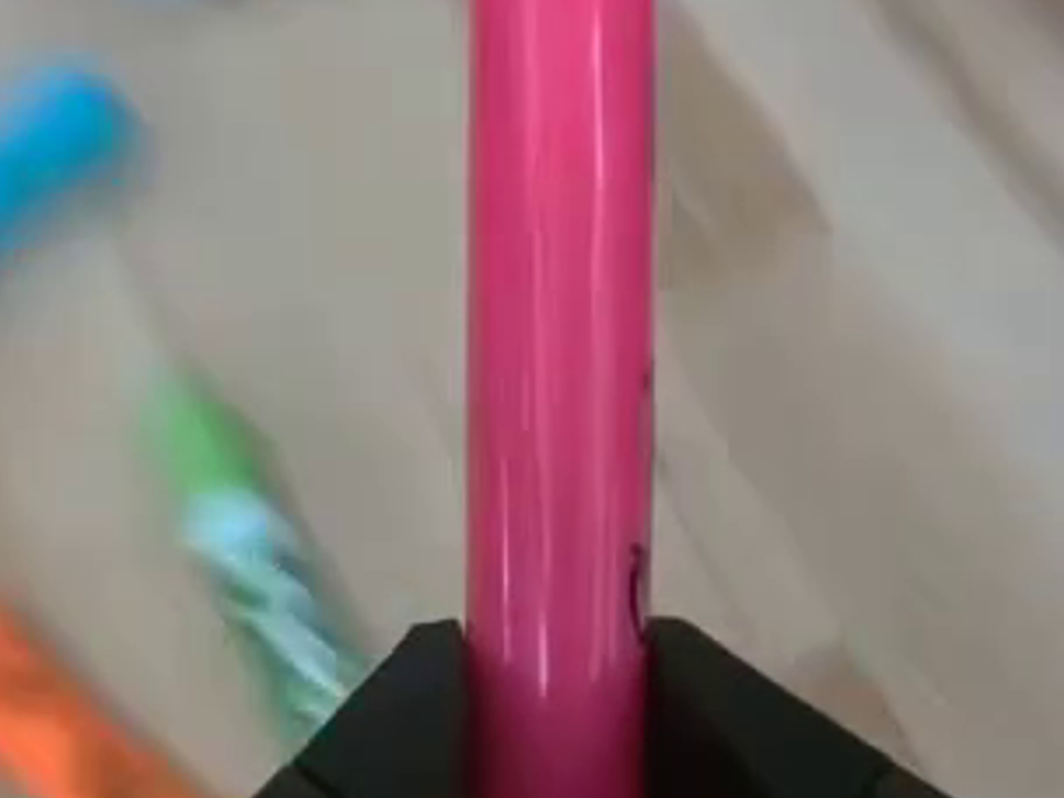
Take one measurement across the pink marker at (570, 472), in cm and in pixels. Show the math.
Actual size ≈ 1.5 cm
Opposite edges: (466, 472), (648, 473)
Size in the image = √((648 − 466)² + (473 − 472)²) = 182 px
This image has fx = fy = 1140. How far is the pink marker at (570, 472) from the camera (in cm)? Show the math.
Depth = focal length × actual size / size in the image = 1140 × 1.5 / 182 = 9.4 cm
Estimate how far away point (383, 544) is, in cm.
22.3
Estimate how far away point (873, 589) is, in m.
0.208
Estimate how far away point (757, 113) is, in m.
0.242
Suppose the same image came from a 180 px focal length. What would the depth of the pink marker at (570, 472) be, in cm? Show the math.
Depth = focal length × actual size / size in the image = 180 × 1.5 / 182 = 1.5 cm
